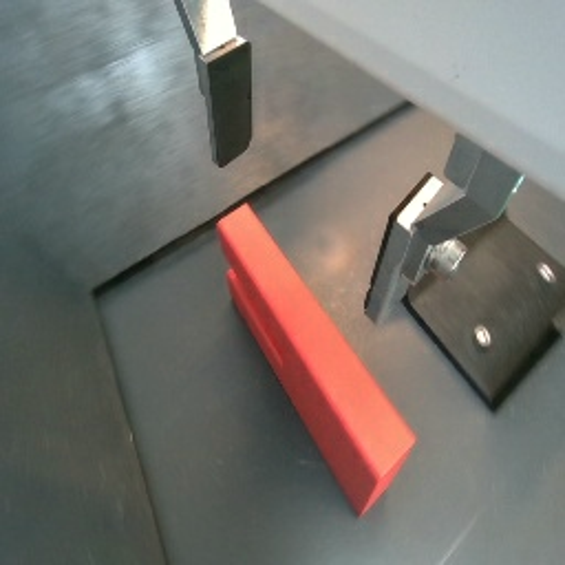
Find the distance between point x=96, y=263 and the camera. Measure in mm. 276 millimetres
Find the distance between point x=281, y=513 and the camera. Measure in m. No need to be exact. 0.20 metres
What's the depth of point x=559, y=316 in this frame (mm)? 250 millimetres
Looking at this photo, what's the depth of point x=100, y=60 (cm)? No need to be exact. 27 centimetres
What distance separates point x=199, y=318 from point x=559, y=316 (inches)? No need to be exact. 11 inches
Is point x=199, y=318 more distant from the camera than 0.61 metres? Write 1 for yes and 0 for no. 0
